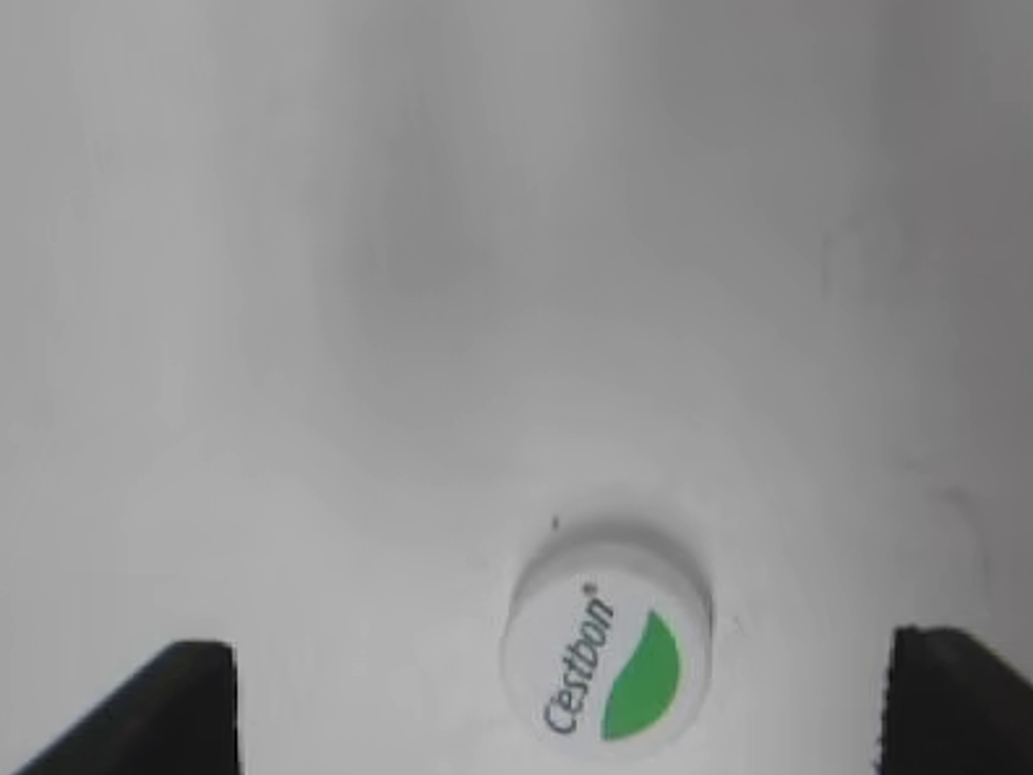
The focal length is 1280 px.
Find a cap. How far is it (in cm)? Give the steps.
Pixel: (611, 653)
Endpoints: (607, 523), (607, 747)
Size in the image = 747 − 523 = 224 px
Physical size ≈ 3.3 cm
Depth = focal length × physical size / size in the image = 1280 × 3.3 / 224 = 18.9 cm
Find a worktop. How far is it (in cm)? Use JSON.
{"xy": [131, 199], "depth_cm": 18.7}
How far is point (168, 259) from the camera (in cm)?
18.8
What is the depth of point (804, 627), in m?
0.19
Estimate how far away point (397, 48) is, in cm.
17.9
